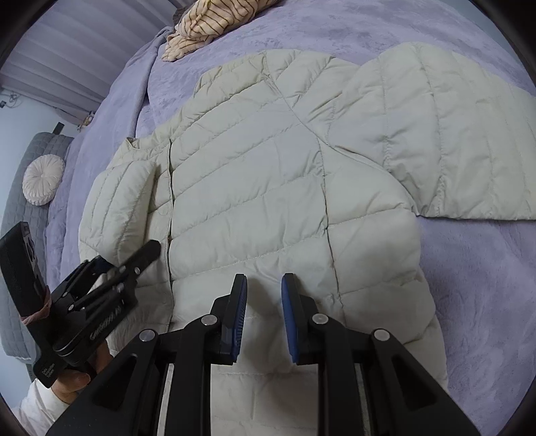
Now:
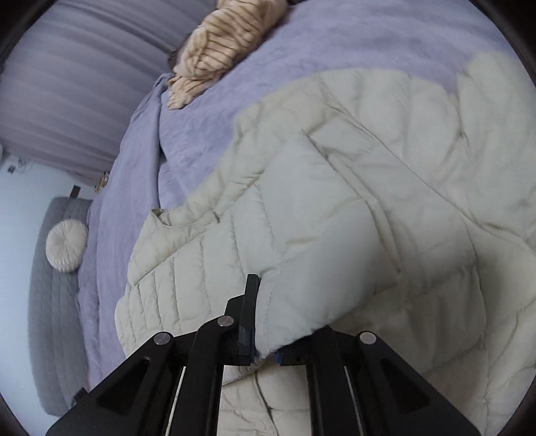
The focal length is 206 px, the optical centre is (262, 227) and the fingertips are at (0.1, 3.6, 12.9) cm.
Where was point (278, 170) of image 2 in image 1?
[216, 111]
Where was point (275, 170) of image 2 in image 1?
[213, 112]
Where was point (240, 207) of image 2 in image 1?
[186, 135]
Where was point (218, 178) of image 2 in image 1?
[179, 115]
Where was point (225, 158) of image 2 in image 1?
[187, 102]
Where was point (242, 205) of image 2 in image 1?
[188, 133]
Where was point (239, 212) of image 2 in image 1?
[185, 136]
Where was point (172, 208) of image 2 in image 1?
[143, 137]
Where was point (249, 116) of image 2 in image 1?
[210, 74]
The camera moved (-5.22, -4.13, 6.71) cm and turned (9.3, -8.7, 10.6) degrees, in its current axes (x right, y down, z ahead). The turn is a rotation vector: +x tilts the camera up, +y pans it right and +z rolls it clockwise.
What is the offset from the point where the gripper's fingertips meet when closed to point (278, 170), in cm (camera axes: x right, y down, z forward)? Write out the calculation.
Same point in image 1: (216, 111)
Lens distortion: too large to triangulate
Depth by eye ≈ 14.0 cm
Right of the camera = (x − centre x) × depth ÷ focal length = (278 − 262) × 14.0 ÷ 206 = 1.1 cm
Down from the camera = (y − centre y) × depth ÷ focal length = (170 − 227) × 14.0 ÷ 206 = -3.9 cm
Offset = (right, down, depth) − fingertips = (1.1, -3.9, 14.0) − (0.1, 3.6, 12.9) = (1.0, -7.5, 1.1) cm
Would closing now pinch that exact spot? no
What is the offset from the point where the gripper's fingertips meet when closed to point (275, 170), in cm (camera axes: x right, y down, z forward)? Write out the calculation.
Same point in image 1: (213, 112)
Lens distortion: too large to triangulate
Depth by eye ≈ 14.3 cm
Right of the camera = (x − centre x) × depth ÷ focal length = (275 − 262) × 14.3 ÷ 206 = 0.9 cm
Down from the camera = (y − centre y) × depth ÷ focal length = (170 − 227) × 14.3 ÷ 206 = -4.0 cm
Offset = (right, down, depth) − fingertips = (0.9, -4.0, 14.3) − (0.1, 3.6, 12.9) = (0.8, -7.6, 1.4) cm
Would closing now pinch that exact spot? no
